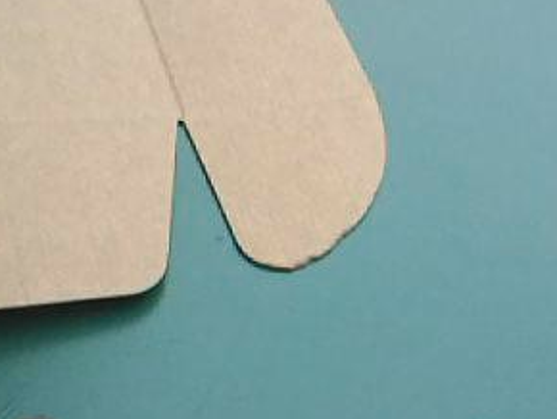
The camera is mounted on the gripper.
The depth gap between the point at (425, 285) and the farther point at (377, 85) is 7.7 centimetres.
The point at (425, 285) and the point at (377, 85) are 12.3 centimetres apart.
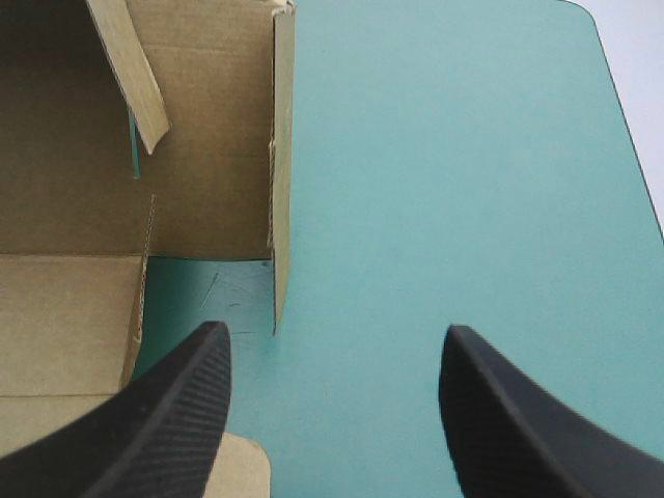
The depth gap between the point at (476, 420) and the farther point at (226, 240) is 27.7 centimetres.
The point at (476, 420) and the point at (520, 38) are 56.1 centimetres apart.
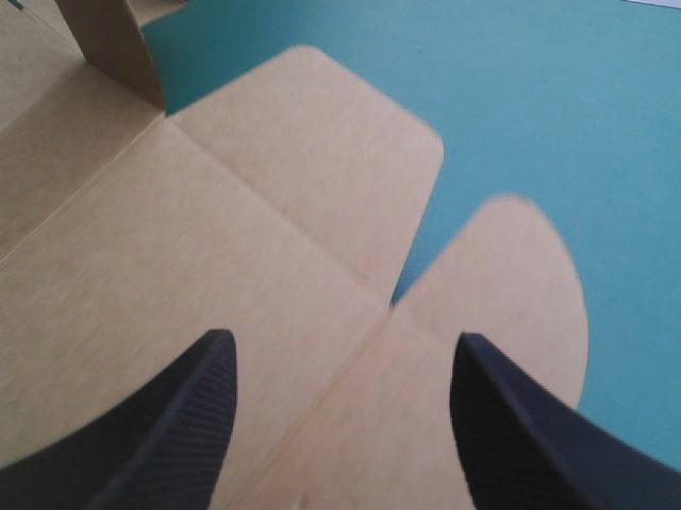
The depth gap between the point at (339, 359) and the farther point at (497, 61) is 18.0 centimetres.
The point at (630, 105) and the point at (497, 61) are 12.6 centimetres apart.
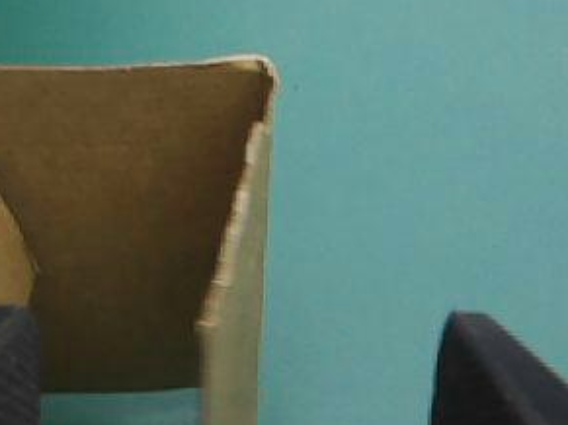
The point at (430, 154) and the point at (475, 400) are 40.3 centimetres apart.
